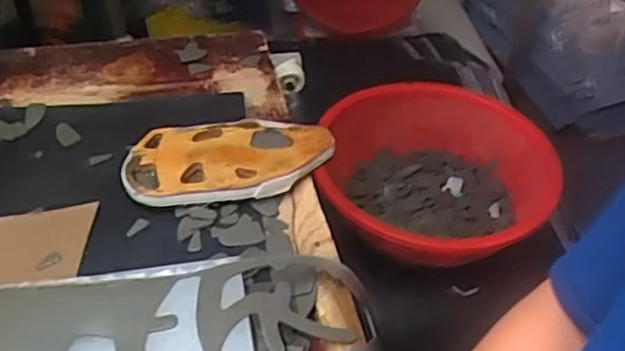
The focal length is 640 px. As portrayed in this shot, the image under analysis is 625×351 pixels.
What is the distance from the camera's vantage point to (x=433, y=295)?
1024 mm

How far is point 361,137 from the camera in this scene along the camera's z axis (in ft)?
3.795

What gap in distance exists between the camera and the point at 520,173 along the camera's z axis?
1.095m

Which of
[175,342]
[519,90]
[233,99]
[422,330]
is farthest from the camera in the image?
[519,90]

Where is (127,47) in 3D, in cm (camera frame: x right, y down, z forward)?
(-24.1, -16.7, 83.9)

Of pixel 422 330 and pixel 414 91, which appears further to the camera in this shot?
pixel 414 91

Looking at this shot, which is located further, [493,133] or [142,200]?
[493,133]

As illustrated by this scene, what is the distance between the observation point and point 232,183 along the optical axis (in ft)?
2.089

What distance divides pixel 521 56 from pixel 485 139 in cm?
92.9

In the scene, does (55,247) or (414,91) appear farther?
(414,91)

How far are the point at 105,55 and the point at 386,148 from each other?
0.541m

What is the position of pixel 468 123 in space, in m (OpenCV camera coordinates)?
(0.282, -0.095, 1.166)

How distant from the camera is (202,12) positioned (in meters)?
1.861

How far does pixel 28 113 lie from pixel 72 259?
8.77 inches

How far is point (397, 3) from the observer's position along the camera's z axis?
1.762 meters

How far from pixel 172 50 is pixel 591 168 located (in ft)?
4.543

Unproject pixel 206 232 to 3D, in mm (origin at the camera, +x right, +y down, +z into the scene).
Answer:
(-102, 55, 623)

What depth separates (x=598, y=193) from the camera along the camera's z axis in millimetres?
1794

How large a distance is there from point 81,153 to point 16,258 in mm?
145

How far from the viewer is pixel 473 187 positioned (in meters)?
1.107

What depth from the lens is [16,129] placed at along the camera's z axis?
707 mm

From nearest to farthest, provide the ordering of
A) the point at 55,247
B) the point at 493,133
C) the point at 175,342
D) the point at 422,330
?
the point at 175,342
the point at 55,247
the point at 422,330
the point at 493,133

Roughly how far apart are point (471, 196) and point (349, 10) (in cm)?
74.6
